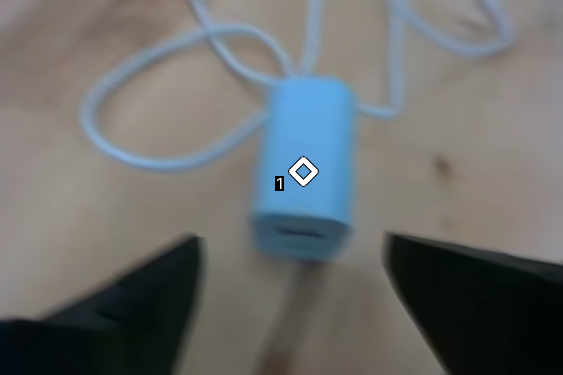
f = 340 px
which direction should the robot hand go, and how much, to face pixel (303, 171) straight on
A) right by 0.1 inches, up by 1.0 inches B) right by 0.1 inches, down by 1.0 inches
A
